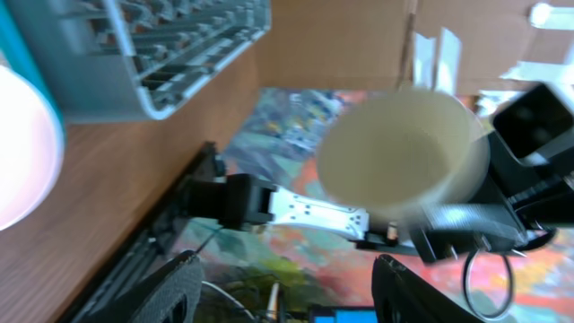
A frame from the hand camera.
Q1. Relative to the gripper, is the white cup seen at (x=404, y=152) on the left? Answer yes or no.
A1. no

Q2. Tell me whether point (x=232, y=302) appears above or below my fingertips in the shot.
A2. below

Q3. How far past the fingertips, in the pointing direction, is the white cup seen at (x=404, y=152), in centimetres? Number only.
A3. 9.3

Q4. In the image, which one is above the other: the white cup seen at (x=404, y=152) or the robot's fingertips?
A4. the white cup seen at (x=404, y=152)

